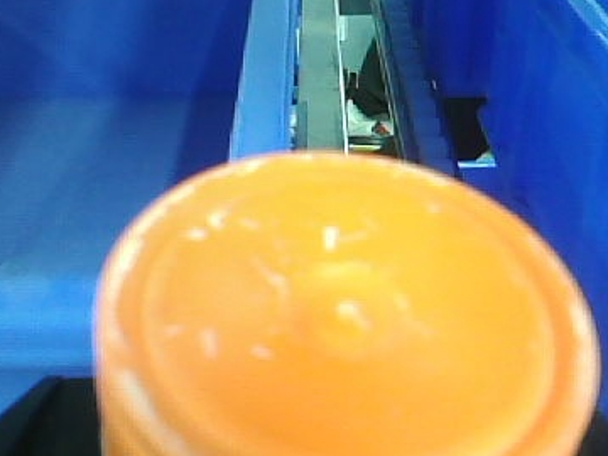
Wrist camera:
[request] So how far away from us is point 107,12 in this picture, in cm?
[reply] Its depth is about 60.6 centimeters.
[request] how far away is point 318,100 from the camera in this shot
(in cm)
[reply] 60.3 centimeters or so.
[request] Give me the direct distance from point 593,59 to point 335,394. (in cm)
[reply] They're about 32.0 centimeters apart.
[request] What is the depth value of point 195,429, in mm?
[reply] Its depth is about 73 millimeters.
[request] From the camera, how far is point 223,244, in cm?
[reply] I'd estimate 8.6 centimeters.
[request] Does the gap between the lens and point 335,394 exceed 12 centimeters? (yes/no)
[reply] No
